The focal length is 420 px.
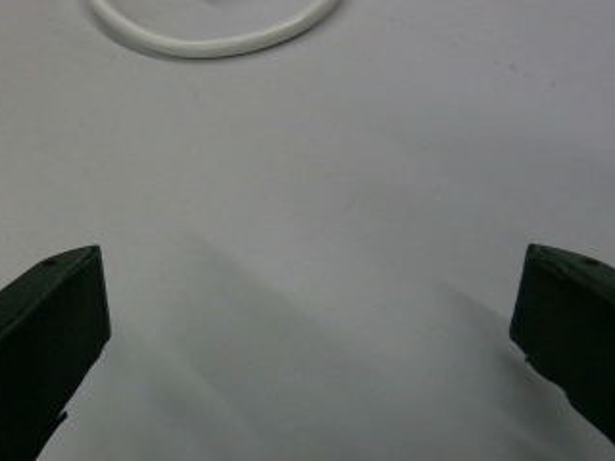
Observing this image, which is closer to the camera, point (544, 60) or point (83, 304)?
point (83, 304)

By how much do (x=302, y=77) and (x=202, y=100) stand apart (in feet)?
0.131

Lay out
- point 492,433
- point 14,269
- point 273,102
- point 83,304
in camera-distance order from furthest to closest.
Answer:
point 273,102 > point 14,269 > point 492,433 > point 83,304

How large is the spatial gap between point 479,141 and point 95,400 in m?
0.141

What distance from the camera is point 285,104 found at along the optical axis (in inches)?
6.16

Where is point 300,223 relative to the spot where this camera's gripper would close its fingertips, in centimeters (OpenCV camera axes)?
(-0.1, -0.9, 1.8)

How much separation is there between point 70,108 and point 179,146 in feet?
0.185

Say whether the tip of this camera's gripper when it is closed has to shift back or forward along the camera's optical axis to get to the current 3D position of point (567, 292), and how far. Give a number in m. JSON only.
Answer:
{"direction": "back", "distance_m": 0.036}

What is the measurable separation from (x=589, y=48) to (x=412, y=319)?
12.7cm

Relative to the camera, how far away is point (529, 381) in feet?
0.349

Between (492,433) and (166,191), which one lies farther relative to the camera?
(166,191)

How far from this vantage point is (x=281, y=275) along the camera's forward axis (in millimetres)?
122

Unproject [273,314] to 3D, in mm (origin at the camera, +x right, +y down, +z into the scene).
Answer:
(-10, 23, 117)

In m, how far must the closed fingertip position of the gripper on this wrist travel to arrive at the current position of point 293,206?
0.026

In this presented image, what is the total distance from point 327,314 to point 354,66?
0.101 meters

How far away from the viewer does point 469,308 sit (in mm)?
116

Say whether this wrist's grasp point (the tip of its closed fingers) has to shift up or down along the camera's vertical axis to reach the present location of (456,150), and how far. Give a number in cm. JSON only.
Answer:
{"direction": "up", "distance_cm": 3.3}

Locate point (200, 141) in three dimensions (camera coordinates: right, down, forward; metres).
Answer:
(-0.039, -0.033, 0.150)

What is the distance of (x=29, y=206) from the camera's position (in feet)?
0.457

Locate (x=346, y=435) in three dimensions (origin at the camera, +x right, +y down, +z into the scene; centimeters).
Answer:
(0.9, 4.9, 10.1)

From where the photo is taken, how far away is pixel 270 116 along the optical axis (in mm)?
154

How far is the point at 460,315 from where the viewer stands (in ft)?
0.376

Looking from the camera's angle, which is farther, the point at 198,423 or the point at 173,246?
the point at 173,246

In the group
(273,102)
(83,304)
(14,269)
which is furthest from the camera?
(273,102)

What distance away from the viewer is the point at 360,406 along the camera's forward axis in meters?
0.104

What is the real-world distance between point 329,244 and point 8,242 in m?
0.107

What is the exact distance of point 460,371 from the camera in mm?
108
